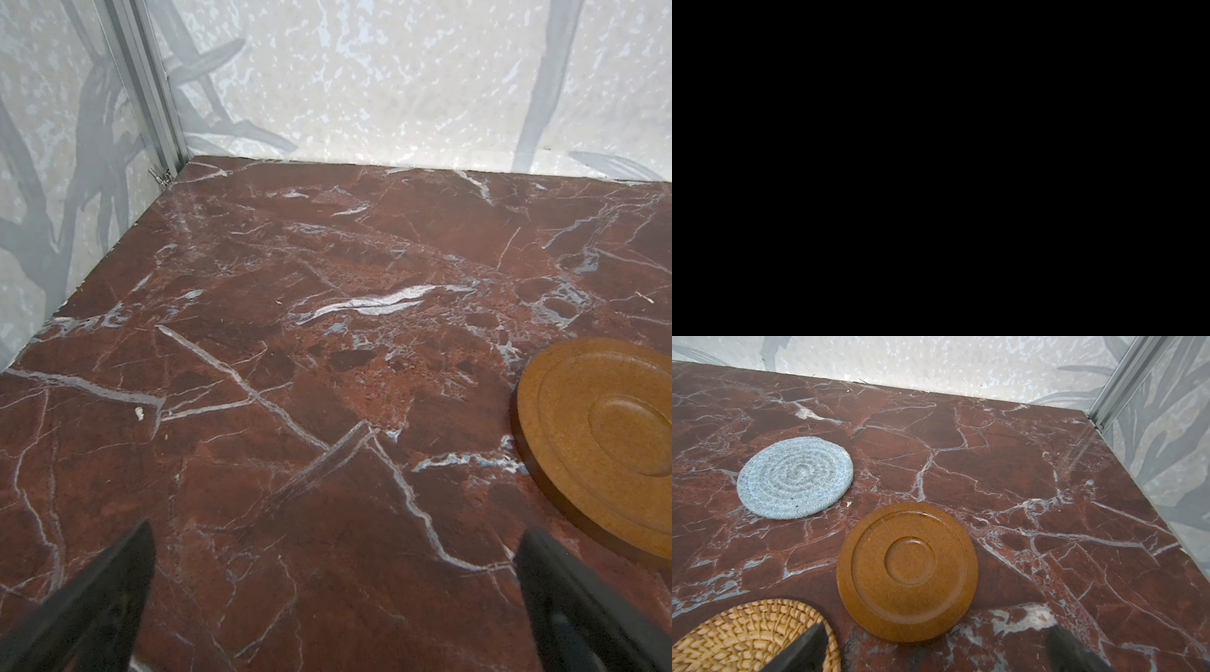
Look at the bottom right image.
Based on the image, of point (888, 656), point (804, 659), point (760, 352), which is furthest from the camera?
point (760, 352)

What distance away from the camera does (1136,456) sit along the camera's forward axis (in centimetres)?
37.6

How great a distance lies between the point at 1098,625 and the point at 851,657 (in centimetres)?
18.2

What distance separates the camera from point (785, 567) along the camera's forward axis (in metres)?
0.165

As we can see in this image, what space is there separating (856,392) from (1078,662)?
1.263 feet

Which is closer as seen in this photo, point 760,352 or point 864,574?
point 864,574

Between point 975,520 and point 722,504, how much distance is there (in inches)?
9.19

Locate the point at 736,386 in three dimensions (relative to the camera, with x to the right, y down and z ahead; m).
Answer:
(-0.295, -0.159, 0.311)

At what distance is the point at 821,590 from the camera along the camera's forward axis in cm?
15.9

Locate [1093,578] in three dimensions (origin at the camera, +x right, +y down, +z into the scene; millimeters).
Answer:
(134, 62, 198)

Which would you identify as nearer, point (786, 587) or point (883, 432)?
point (786, 587)

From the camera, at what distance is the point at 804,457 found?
0.234 m

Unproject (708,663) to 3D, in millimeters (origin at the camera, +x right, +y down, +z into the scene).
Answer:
(-137, 88, 122)

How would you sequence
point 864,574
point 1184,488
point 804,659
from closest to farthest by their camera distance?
point 804,659, point 864,574, point 1184,488

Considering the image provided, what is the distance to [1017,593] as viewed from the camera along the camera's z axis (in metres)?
0.179

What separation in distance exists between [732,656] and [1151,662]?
279 millimetres

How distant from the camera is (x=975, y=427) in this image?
0.325 metres

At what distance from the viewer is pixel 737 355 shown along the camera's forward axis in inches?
14.48

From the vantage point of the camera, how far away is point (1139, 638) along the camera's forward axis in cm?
17.2

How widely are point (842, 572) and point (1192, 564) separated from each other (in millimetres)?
324

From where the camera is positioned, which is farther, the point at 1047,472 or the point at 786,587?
the point at 1047,472

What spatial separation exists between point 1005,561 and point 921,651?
97 mm

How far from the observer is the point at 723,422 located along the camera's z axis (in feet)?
0.853
